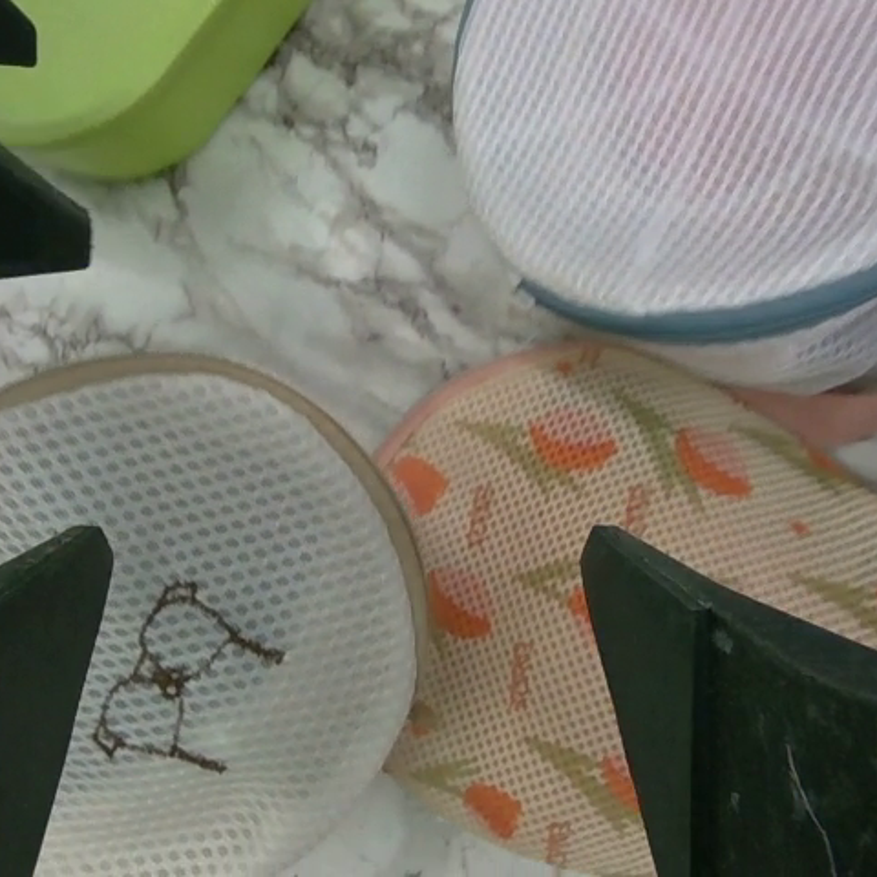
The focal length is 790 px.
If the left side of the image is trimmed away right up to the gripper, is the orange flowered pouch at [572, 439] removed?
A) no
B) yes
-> A) no
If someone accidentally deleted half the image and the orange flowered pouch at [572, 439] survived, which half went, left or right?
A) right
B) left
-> B) left
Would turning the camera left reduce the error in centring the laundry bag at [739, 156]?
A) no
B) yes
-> A) no
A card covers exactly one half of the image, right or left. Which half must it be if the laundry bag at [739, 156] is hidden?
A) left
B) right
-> B) right
